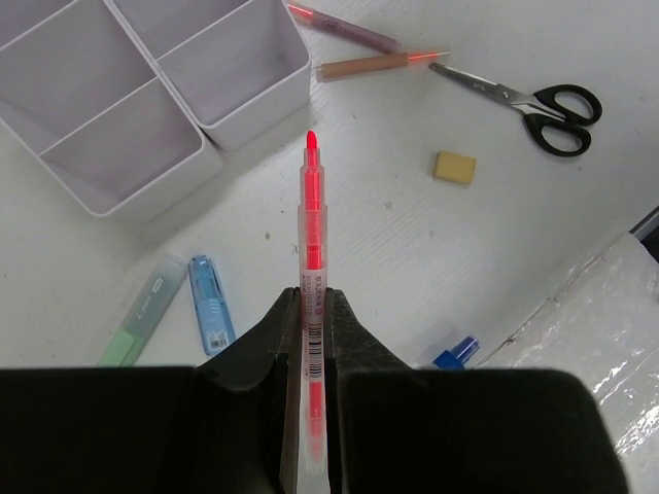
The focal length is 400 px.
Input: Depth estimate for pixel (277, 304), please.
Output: 12.3 centimeters
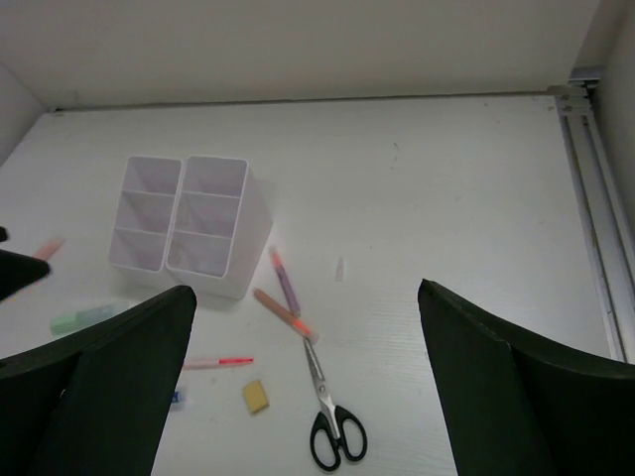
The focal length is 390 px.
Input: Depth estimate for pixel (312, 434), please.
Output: 44.2 centimeters
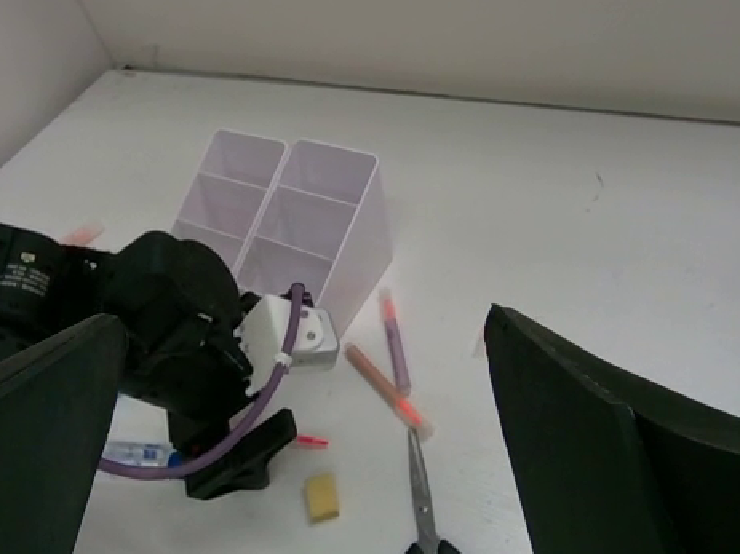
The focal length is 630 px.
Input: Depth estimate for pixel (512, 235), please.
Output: 67.0 centimeters
